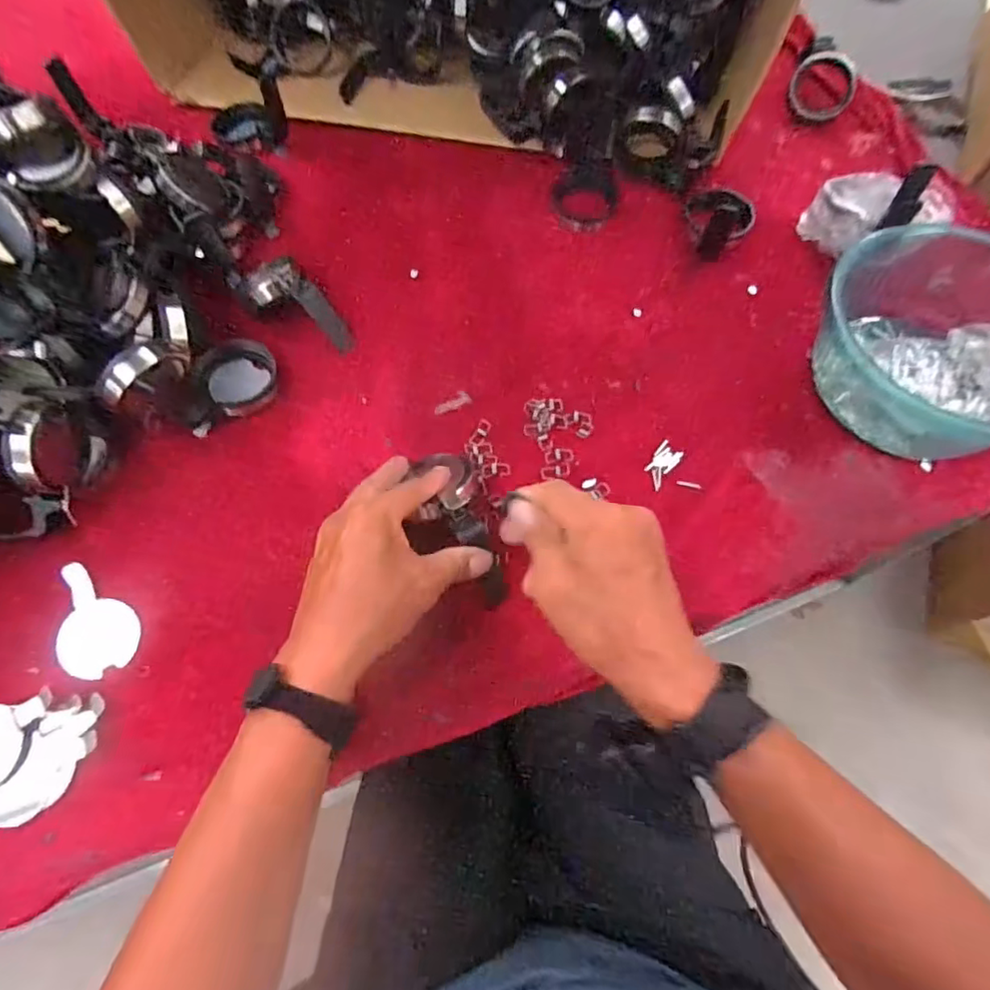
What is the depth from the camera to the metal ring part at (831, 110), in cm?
65.4
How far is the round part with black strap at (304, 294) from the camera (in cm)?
52.9
